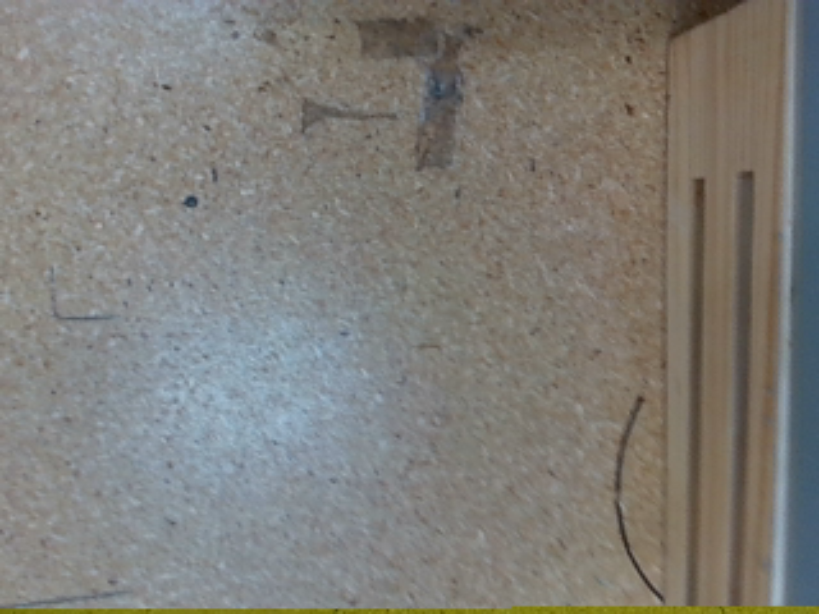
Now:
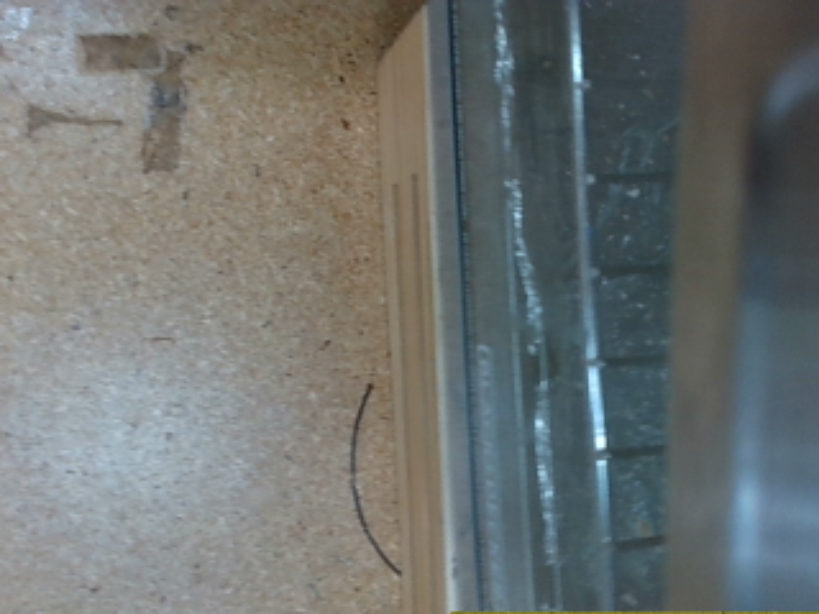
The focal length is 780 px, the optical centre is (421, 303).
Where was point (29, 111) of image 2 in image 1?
[303, 105]
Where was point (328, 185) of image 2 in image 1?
[607, 179]
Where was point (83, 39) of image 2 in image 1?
[359, 25]
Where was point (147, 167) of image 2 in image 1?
[420, 164]
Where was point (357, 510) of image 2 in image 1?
[620, 530]
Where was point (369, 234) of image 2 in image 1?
[649, 232]
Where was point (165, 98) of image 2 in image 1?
[440, 88]
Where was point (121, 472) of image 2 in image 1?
[384, 482]
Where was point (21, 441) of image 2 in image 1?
[287, 449]
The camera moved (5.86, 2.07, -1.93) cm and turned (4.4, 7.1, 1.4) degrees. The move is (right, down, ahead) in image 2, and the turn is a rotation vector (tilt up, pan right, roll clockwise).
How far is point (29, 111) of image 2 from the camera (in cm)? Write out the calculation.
In image 1: (303, 105)
Lens distortion: small
Corrected for the turn = (303, 105) rotated by (-4.4, -7.1, -1.4) degrees = (200, 167)
Shift in x = 200 - 29 = 171 px
Pixels from centre = 200 - 421 = -221 px
Depth = (focal length · move right - pixels from centre · move ahead) / shift = (780 · 5.86 - (-221) · (-1.93)) / 171 = (4570.8 - 426.53) / 171 = 4144.27 / 171 = 24.2 cm
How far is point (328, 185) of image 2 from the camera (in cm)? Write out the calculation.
In image 1: (607, 179)
Lens distortion: small
Corrected for the turn = (607, 179) rotated by (-4.4, -7.1, -1.4) degrees = (504, 239)
Shift in x = 504 - 328 = 176 px
Pixels from centre = 504 - 421 = 83 px
Depth = (focal length · move right - pixels from centre · move ahead) / shift = (780 · 5.86 - 83 · (-1.93)) / 176 = (4570.8 - (-160.19)) / 176 = 4730.99 / 176 = 26.9 cm
